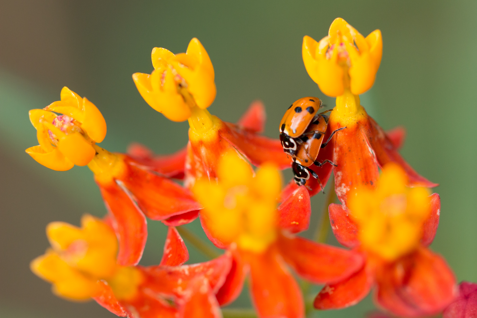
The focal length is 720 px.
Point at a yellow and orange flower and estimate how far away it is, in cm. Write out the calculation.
Position in the image: (349, 113)
Edge pixels: (336, 19), (362, 184)
Apparent size = √((362 − 336)² + (184 − 19)²) = 167 px
Physical size ≈ 1.2 cm
Depth = focal length × physical size ÷ apparent size = 720 × 1.2 ÷ 167 = 5.2 cm
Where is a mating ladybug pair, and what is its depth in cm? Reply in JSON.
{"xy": [305, 136], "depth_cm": 5.5}
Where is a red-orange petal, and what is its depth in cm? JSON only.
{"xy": [186, 274], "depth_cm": 4.8}
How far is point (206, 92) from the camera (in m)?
0.054
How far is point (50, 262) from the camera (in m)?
0.045
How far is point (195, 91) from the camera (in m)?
0.053
